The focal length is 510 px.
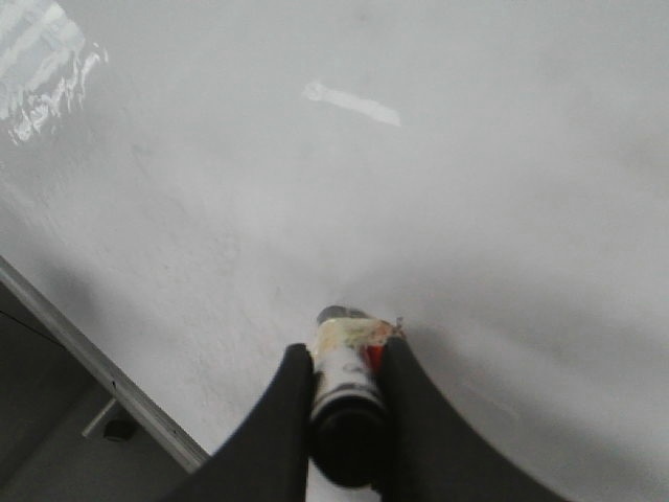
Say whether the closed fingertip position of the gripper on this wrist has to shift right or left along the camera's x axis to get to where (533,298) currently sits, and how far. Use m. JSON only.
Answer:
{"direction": "right", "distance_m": 0.063}

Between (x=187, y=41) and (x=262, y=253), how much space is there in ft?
0.348

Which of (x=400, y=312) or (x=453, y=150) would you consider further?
(x=400, y=312)

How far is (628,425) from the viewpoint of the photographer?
159 millimetres

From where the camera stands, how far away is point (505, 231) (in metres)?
0.170

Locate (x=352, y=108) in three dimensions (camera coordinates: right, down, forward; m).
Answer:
(0.005, -0.050, 0.195)

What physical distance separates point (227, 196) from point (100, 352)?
0.591ft

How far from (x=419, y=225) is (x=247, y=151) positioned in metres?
0.091

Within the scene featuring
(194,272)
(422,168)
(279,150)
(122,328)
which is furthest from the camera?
(122,328)

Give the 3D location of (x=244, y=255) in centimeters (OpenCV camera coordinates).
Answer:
(-4.5, 0.7, 24.6)

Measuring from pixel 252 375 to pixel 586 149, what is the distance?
0.603ft

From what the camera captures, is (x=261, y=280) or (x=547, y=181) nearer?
(x=547, y=181)

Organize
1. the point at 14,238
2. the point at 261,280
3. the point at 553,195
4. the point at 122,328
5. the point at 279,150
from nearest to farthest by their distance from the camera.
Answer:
the point at 553,195
the point at 279,150
the point at 261,280
the point at 122,328
the point at 14,238

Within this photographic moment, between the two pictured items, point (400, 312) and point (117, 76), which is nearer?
point (400, 312)

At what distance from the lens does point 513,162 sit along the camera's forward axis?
16.4cm

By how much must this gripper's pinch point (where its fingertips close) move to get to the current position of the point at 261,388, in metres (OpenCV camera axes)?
(-0.039, 0.042, 0.138)

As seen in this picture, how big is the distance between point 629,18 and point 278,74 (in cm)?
12.8

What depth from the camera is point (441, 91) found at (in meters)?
0.174

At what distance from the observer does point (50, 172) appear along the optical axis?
346mm

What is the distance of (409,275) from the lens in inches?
7.64

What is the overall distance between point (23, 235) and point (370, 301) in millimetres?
311

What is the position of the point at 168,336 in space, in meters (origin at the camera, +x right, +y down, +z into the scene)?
(-0.097, 0.055, 0.294)

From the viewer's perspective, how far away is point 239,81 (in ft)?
0.745

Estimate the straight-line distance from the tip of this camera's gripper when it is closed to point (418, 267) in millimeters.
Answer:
83

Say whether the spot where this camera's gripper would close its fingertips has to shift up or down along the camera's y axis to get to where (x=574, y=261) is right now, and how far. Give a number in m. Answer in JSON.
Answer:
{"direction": "up", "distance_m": 0.025}

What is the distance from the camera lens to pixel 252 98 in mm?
224

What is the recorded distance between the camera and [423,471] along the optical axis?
0.067m
